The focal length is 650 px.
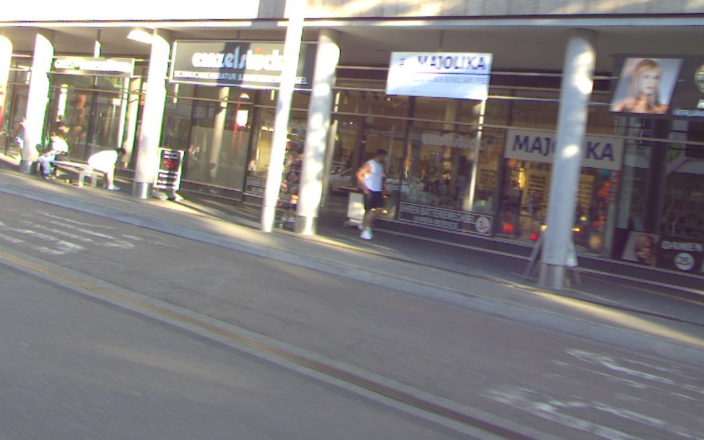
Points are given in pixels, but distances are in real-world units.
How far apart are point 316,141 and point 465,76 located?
330 centimetres

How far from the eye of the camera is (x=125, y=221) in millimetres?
12293

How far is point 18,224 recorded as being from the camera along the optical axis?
10743 mm

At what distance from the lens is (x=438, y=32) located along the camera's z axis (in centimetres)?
1116

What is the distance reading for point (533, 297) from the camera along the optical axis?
8.59m

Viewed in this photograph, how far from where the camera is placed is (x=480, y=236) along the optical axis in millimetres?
13899

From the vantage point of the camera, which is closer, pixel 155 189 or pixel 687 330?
pixel 687 330

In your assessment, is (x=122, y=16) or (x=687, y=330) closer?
(x=687, y=330)

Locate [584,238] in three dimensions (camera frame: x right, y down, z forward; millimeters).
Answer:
(5457, 449, 14804)

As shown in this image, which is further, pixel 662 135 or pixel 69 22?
pixel 69 22

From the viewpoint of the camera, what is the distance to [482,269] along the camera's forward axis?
10.9 m

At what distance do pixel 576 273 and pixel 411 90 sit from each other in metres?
4.15

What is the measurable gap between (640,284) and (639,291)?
3.78 ft

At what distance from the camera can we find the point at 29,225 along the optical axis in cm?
1085

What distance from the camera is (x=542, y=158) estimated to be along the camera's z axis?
13.1 m

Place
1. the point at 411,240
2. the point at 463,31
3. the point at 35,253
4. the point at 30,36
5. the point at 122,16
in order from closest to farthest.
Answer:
the point at 35,253 < the point at 463,31 < the point at 411,240 < the point at 122,16 < the point at 30,36

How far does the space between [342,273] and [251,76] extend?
6.20 m

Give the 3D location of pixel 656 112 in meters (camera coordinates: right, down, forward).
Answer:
(4.34, -1.46, 8.73)

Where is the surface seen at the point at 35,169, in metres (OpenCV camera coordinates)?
(-8.51, -1.38, 19.16)

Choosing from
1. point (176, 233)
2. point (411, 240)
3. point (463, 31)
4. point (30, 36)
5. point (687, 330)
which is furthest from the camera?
point (30, 36)

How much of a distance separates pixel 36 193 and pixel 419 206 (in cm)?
791

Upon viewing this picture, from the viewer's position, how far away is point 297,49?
39.7 feet

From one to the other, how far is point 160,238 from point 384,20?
16.7ft
